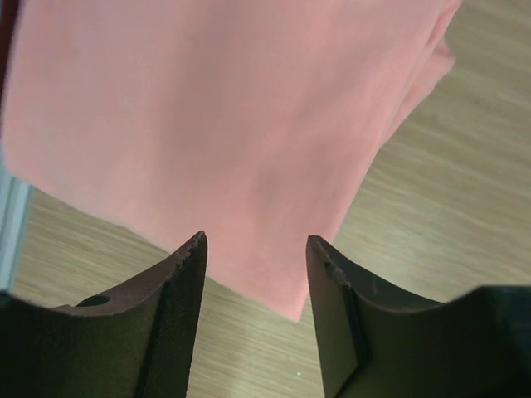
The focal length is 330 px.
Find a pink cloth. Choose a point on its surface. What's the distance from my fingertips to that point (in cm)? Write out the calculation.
Where the fingertips would meet: at (258, 240), depth ≈ 14.9 cm
Pink cloth: at (235, 119), depth ≈ 23.1 cm
Forward = object depth - fingertip depth = 23.1 - 14.9 = 8.2 cm
Right of the fingertips ≈ -1.9 cm
Down from the fingertips ≈ -7.6 cm
Straight-line distance = √(forward² + right² + down²) = √(8.2² + (-1.9)² + (-7.6)²) = 11.3 cm
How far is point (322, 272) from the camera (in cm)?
10.7
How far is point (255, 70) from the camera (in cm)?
22.2
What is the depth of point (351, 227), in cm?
27.6
